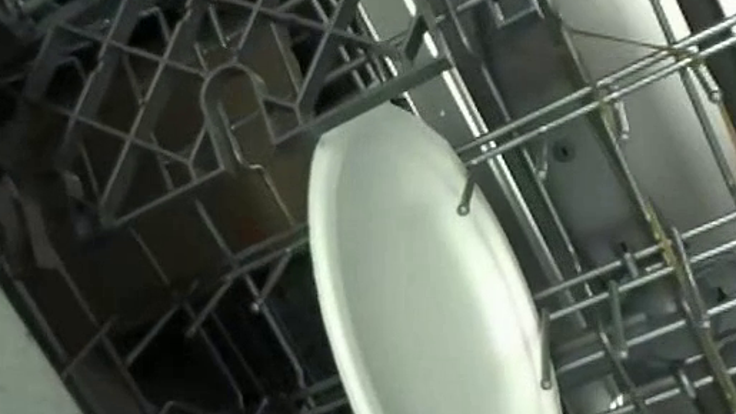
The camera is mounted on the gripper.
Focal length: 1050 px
depth reading for the spot at x=385, y=303	35.5 centimeters
depth reading for the spot at x=460, y=206	41.1 centimeters
depth reading for the spot at x=683, y=347	48.3 centimeters
